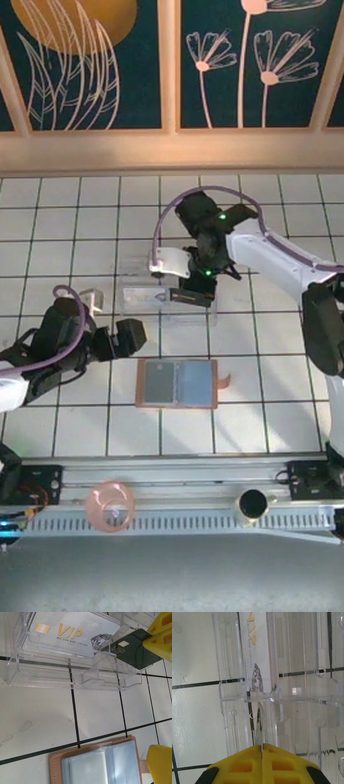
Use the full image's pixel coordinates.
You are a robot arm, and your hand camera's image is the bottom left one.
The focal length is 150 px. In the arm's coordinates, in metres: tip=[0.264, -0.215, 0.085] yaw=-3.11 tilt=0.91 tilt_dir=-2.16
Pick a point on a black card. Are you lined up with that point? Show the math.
Black card: pixel (131, 650)
Going straight down, the gripper lands at: (24, 744)
Gap right in the picture ≈ 0.104 m
Gap up in the picture ≈ 0.110 m
Picture right, in the arm's axes = (cos(yaw), sin(yaw)) = (cos(-3.11), sin(-3.11)) = (-1.000, -0.032)
Picture up, in the arm's axes = (-sin(yaw), cos(yaw)) = (0.032, -1.000)
Move = gap right × picture right + gap up × picture up = 0.104 × (-1.000, -0.032) + 0.110 × (0.032, -1.000) = (-0.100, -0.113) m
New position = tip + move = (0.264, -0.215) + (-0.100, -0.113) = (0.164, -0.328) m
Distance to move = √((-0.100)² + (-0.113)²) = 0.151 m
Lined up (within 0.02 m)? 0.151 ≥ 0.02, so no
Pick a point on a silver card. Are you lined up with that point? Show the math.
Silver card: pixel (72, 629)
Going straight down, the gripper lands at: (24, 744)
Gap right in the picture ≈ 0.015 m
Gap up in the picture ≈ 0.103 m
Picture right, in the arm's axes = (cos(yaw), sin(yaw)) = (cos(-3.11), sin(-3.11)) = (-1.000, -0.032)
Picture up, in the arm's axes = (-sin(yaw), cos(yaw)) = (0.032, -1.000)
Move = gap right × picture right + gap up × picture up = 0.015 × (-1.000, -0.032) + 0.103 × (0.032, -1.000) = (-0.012, -0.103) m
New position = tip + move = (0.264, -0.215) + (-0.012, -0.103) = (0.252, -0.318) m
Distance to move = √((-0.012)² + (-0.103)²) = 0.104 m
Lined up (within 0.02 m)? 0.104 ≥ 0.02, so no
